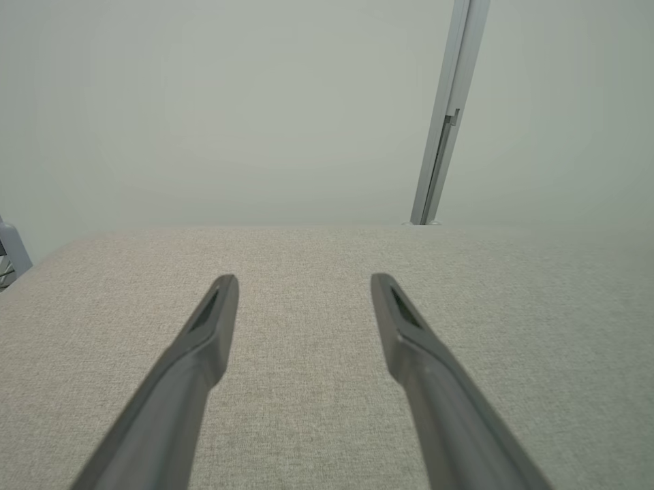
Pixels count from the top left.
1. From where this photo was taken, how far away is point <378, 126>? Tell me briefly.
Point <378, 126> is at a depth of 733 millimeters.
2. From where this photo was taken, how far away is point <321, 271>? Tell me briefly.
Point <321, 271> is at a depth of 375 millimeters.
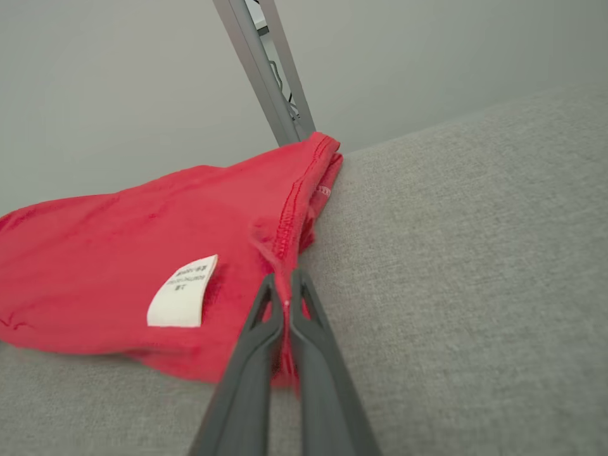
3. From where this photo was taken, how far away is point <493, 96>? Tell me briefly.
Point <493, 96> is at a depth of 502 millimeters.
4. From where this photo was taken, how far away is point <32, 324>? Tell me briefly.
Point <32, 324> is at a depth of 169 millimeters.
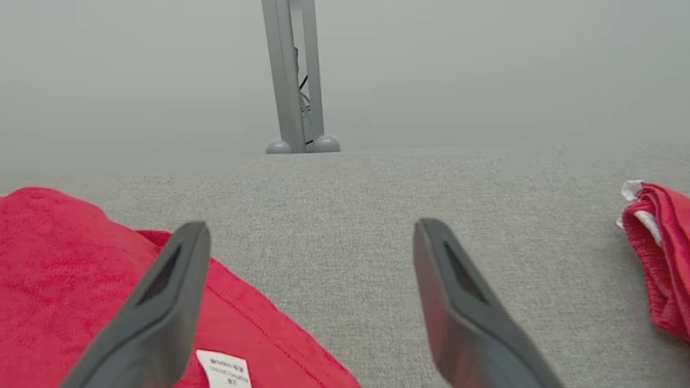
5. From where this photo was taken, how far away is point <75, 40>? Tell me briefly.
Point <75, 40> is at a depth of 687 millimeters.
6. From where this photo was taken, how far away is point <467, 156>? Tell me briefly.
Point <467, 156> is at a depth of 447 millimeters.
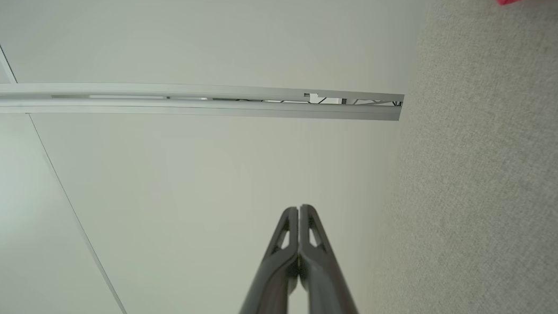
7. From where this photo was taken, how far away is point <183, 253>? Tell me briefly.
Point <183, 253> is at a depth of 947 millimeters.
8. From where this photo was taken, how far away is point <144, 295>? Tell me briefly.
Point <144, 295> is at a depth of 1060 millimeters.
